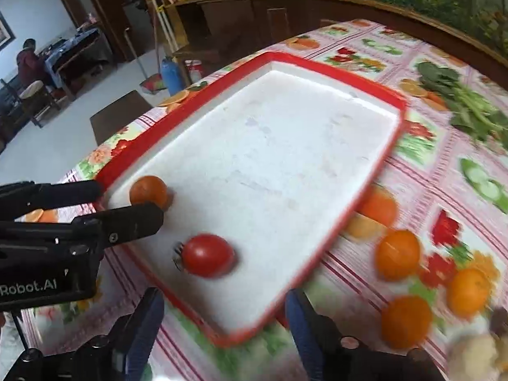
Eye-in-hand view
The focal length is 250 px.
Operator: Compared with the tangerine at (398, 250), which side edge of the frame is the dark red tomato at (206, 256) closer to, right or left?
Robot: left
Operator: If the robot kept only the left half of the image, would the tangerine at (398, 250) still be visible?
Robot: no
